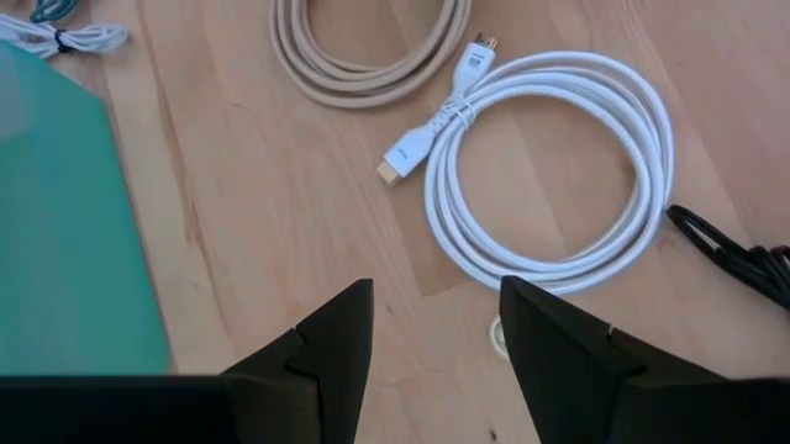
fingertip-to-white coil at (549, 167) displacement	Right: 0.085 meters, up: 0.002 meters, forward: 0.149 meters.
